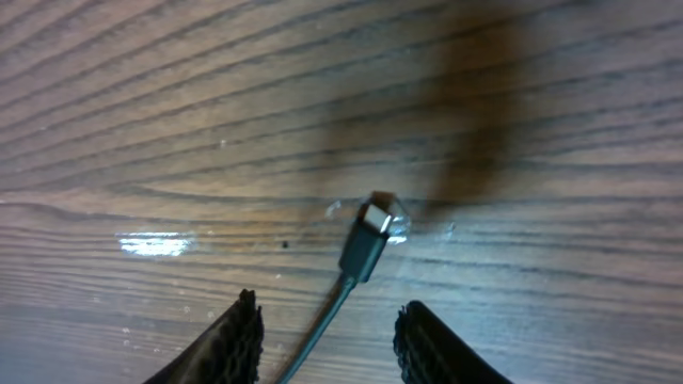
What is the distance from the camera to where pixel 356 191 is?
11.3 centimetres

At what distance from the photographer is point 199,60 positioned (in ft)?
0.354

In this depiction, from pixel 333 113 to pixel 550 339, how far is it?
0.105m

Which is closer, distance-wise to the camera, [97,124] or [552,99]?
[552,99]

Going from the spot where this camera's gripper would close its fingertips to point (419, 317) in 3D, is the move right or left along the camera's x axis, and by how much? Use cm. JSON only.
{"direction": "right", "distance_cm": 1.9}

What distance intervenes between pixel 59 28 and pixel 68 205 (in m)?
0.078

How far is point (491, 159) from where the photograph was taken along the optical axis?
0.097 metres

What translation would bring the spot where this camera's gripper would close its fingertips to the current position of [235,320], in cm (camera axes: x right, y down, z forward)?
(-2.3, -0.6, -1.8)

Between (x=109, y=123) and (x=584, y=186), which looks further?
(x=109, y=123)

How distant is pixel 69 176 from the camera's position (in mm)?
146

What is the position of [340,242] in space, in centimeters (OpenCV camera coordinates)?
(0.1, 1.8, 12.3)

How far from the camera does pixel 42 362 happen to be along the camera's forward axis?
23.2 centimetres

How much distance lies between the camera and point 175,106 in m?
0.117

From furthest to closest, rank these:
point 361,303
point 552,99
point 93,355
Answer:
point 93,355 > point 361,303 > point 552,99

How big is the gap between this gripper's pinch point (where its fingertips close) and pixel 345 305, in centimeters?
4.2

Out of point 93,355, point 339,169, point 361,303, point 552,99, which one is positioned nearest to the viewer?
point 552,99

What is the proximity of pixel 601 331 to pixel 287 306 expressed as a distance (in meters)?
0.111

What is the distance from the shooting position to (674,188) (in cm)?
8.8

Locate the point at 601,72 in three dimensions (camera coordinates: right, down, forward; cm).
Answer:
(6.3, -2.8, 8.2)

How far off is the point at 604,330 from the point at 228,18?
15.1 centimetres

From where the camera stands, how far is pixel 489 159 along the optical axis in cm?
9.7

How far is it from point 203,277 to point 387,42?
4.79 inches

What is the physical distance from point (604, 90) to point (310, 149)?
79 mm

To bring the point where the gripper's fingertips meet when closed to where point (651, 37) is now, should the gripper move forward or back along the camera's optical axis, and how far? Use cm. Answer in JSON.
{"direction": "back", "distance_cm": 1.8}

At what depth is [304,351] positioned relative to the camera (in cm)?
15.1

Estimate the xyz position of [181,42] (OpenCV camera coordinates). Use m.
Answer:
(-0.049, -0.046, 0.107)
